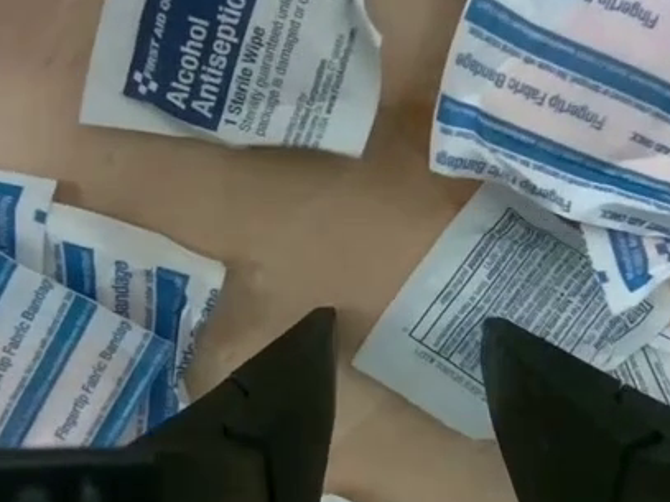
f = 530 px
The packet located at (521, 315) is how far from the camera (m)? No need to be exact.
Answer:
0.11 m
Distance, the packet located at (521, 315) to the alcohol antiseptic wipe located at (241, 35) (m)? No need to be exact.
Answer:
0.08 m
Let me check the distance from pixel (468, 181) to pixel (395, 303). Give it in m. No need to be exact.
Answer:
0.03 m
Roughly how far is pixel (204, 310) from pixel (664, 231) in the actual scene (m)? No need to be exact.
Answer:
0.09 m
What distance separates pixel (395, 303) from the camera (m)? No need to be exact.
Answer:
0.11 m
Estimate how far from the lens the alcohol antiseptic wipe located at (241, 35) is. Give it in m. No need to be exact.
Answer:
0.09 m
